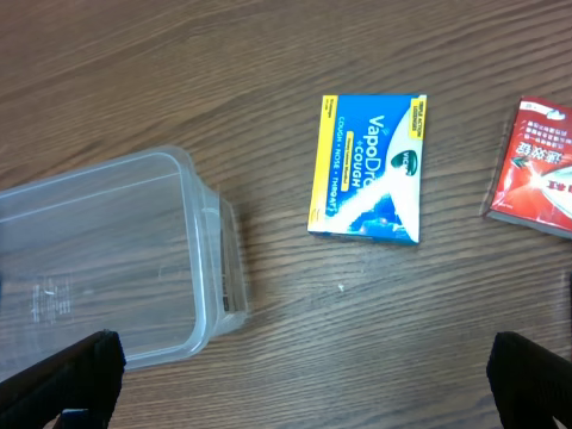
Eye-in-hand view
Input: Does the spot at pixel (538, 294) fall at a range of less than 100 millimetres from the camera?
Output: No
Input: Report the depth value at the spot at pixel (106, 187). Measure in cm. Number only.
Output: 29.6
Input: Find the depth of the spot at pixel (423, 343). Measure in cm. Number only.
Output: 27.6
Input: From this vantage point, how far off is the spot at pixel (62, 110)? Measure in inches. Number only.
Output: 16.4
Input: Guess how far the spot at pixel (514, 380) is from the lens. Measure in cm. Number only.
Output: 8.1
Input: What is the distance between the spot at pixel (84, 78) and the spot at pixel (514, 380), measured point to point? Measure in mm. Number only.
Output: 467
